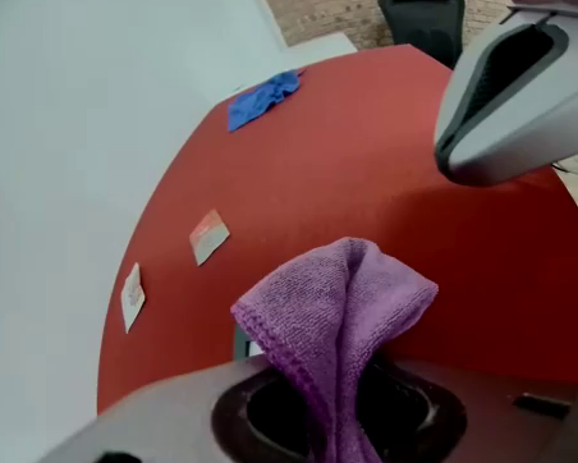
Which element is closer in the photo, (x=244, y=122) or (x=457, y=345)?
(x=457, y=345)

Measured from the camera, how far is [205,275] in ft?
0.788

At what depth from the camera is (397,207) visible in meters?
0.164

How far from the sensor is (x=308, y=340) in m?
0.069

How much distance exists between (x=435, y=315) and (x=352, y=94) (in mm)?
404

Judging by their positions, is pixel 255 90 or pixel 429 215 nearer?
pixel 429 215

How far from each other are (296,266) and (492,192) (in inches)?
7.73

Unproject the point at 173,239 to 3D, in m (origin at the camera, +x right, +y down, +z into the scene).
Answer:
(-0.202, 0.011, 0.326)

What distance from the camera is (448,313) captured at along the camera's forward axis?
3.91 inches

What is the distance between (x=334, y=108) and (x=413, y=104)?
13.9 centimetres

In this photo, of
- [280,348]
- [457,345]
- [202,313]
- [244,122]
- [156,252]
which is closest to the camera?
[280,348]

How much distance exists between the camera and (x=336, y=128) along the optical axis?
279mm

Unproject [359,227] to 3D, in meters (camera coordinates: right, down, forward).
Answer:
(0.066, -0.005, 0.172)

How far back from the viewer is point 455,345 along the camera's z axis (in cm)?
8.6

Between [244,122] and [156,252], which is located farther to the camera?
[244,122]

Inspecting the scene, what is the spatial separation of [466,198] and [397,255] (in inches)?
3.58

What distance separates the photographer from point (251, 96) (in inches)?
22.27

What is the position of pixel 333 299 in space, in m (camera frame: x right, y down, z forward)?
(0.021, 0.033, 0.088)

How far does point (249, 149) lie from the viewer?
366 millimetres

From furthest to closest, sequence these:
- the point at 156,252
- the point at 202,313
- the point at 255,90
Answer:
1. the point at 255,90
2. the point at 156,252
3. the point at 202,313

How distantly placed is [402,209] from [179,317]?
28.8 cm

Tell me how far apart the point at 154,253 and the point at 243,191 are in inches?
8.42

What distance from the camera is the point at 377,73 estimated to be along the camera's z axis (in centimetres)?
34.9
